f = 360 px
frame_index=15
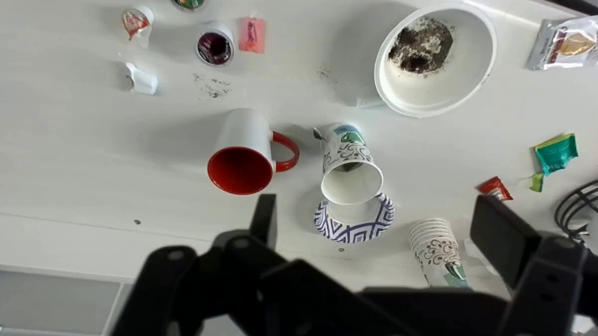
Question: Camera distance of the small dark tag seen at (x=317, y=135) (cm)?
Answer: approximately 58.9 cm

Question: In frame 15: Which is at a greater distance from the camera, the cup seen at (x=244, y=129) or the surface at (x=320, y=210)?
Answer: the surface at (x=320, y=210)

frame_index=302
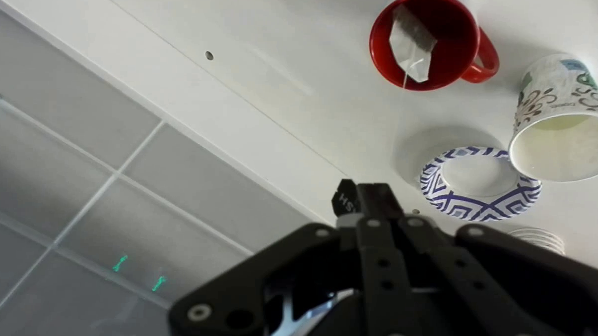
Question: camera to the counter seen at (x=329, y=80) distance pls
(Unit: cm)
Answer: approximately 49.2 cm

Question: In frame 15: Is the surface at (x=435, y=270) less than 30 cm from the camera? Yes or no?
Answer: no

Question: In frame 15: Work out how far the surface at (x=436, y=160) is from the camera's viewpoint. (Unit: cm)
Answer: approximately 63.1 cm

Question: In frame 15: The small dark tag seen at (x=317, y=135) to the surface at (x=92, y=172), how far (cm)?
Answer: approximately 39.4 cm

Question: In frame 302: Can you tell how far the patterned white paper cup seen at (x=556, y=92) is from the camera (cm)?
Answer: approximately 32.5 cm

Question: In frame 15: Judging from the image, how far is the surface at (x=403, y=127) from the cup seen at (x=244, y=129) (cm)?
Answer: approximately 25.5 cm

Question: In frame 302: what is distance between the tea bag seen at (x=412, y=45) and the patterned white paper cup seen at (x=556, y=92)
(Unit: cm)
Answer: approximately 13.5 cm

